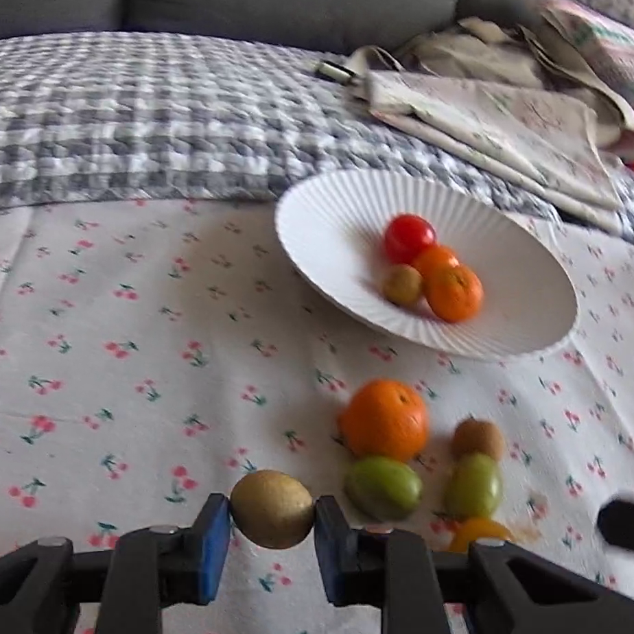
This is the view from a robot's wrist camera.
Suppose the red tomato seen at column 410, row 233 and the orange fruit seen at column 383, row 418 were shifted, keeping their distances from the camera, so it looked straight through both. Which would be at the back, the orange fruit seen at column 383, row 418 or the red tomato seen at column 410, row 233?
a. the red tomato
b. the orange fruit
a. the red tomato
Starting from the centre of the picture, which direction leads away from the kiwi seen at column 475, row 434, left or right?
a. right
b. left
b. left
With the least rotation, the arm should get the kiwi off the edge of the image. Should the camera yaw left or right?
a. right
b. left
b. left
